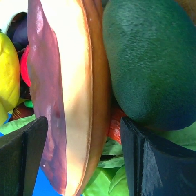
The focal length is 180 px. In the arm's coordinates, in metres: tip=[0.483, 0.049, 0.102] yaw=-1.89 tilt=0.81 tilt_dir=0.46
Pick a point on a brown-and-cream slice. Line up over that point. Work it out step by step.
Brown-and-cream slice: at (70, 81)
Going straight down, the gripper lands at: (83, 120)
Offset right in the picture ≈ 0.005 m, ignoring height (the point only appears left of the landing spot because of the viewpoint)
Offset up in the picture ≈ 0.037 m
Picture right, in the arm's axes = (cos(yaw), sin(yaw)) = (cos(-1.89), sin(-1.89)) = (-0.314, -0.949)
Picture up, in the arm's axes = (-sin(yaw), cos(yaw)) = (0.949, -0.314)
Move = offset right × picture right + offset up × picture up = 0.005 × (-0.314, -0.949) + 0.037 × (0.949, -0.314) = (0.034, -0.016) m
Target = tip + move = (0.483, 0.049) + (0.034, -0.016) = (0.517, 0.033) m
Length of the move = √(0.034² + (-0.016)²) = 0.038 m
Lined up to begin with (within 0.02 m)? 0.038 ≥ 0.02, so no
